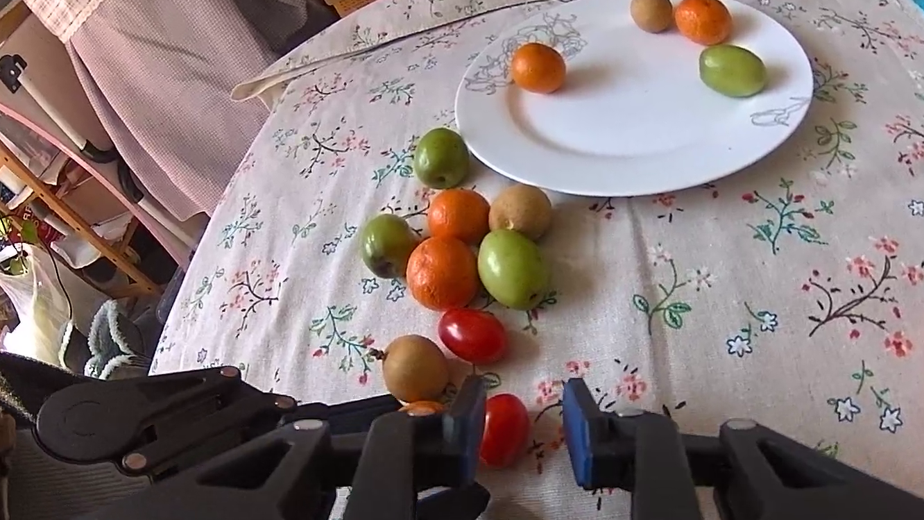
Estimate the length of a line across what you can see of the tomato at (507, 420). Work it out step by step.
Physical size ≈ 2.8 cm
Edges: (502, 469), (510, 393)
Apparent size = √((510 - 502)² + (469 - 393)²) = 76 px
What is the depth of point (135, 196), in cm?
65.3
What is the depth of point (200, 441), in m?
0.137
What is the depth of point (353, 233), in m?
0.279
